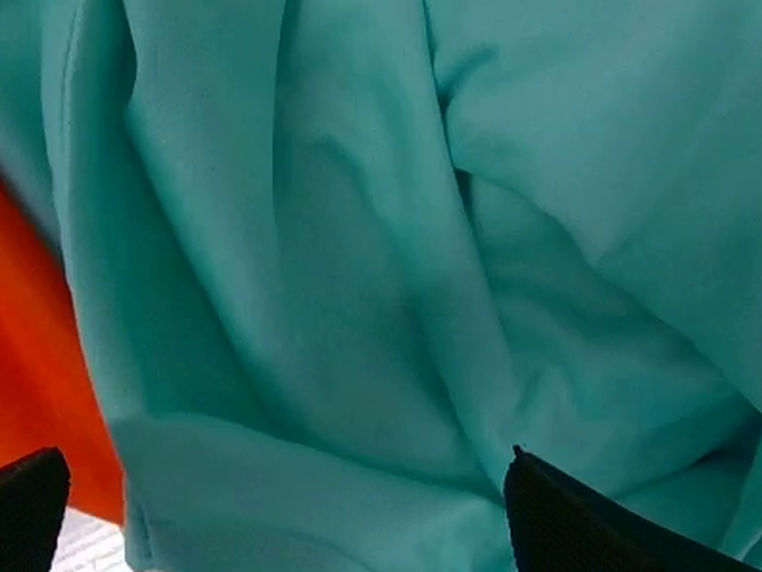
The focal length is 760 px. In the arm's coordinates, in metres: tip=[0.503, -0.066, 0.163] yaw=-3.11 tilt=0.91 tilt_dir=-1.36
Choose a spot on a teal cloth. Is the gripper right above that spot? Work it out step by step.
Teal cloth: pixel (404, 200)
Spot straight below the gripper: (318, 455)
Error right in the picture: about 0.019 m
Error up in the picture: about 0.061 m
Picture right, in the arm's axes = (cos(yaw), sin(yaw)) = (cos(-3.11), sin(-3.11)) = (-1.000, -0.032)
Picture up, in the arm's axes = (-sin(yaw), cos(yaw)) = (0.032, -1.000)
Move = error right * picture right + error up * picture up = 0.019 * (-1.000, -0.032) + 0.061 * (0.032, -1.000) = (-0.017, -0.062) m
Goal = tip + move = (0.503, -0.066) + (-0.017, -0.062) = (0.486, -0.128) m
Length of the move = sqrt((-0.017)^2 + (-0.062)^2) = 0.064 m
Lined up (within 0.02 m)? 0.064 >= 0.02, so no
